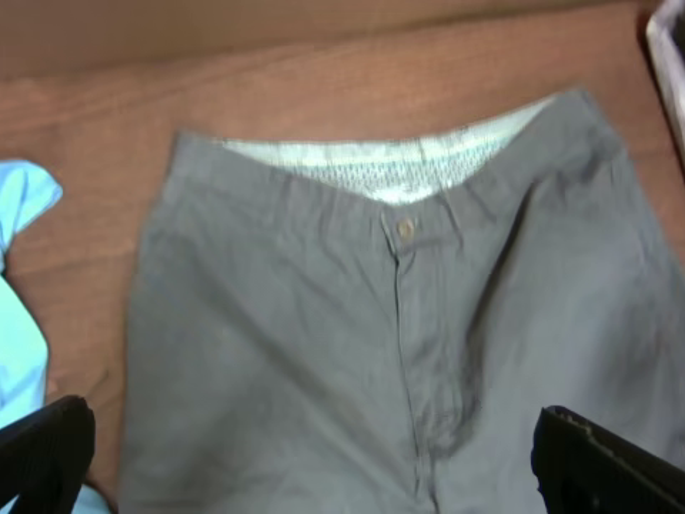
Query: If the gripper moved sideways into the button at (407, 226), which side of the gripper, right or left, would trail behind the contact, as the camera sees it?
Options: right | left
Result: left
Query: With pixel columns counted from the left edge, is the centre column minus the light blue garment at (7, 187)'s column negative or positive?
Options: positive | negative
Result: positive
